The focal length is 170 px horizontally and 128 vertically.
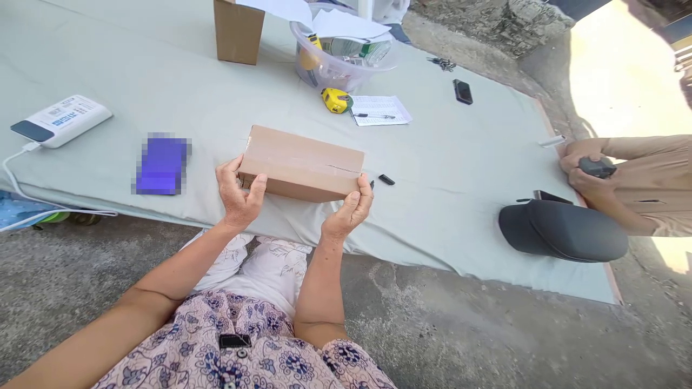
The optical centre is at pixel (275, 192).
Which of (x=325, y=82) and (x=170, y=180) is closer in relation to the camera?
(x=170, y=180)

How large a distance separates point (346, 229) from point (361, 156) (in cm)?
17.0

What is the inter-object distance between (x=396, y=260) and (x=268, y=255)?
0.320 m

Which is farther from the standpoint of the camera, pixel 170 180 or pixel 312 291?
pixel 170 180

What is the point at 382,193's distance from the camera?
0.483 metres

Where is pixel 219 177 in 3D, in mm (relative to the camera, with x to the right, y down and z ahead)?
(-85, -30, 265)

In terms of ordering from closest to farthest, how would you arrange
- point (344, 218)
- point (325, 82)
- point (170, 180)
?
point (344, 218) < point (170, 180) < point (325, 82)

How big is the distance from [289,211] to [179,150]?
29.7 centimetres

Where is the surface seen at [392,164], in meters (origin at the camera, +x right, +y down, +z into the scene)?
(0.350, -0.114, 0.519)

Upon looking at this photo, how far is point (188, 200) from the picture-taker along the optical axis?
1.181 ft

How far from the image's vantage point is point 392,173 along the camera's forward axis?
1.661 ft

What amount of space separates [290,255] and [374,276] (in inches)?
32.37

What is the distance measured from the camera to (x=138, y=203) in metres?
0.343

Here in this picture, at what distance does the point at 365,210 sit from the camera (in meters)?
0.283

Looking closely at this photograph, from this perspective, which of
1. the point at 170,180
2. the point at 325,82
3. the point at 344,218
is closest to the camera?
the point at 344,218

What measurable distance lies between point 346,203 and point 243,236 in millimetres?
240

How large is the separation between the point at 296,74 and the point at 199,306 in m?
0.786

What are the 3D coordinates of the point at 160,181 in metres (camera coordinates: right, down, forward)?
(-0.244, -0.033, 0.369)

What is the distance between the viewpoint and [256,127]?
0.278 m

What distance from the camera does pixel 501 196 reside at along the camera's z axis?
62.6cm

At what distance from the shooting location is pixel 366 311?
842mm

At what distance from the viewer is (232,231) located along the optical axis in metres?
0.281

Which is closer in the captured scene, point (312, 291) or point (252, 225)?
point (312, 291)
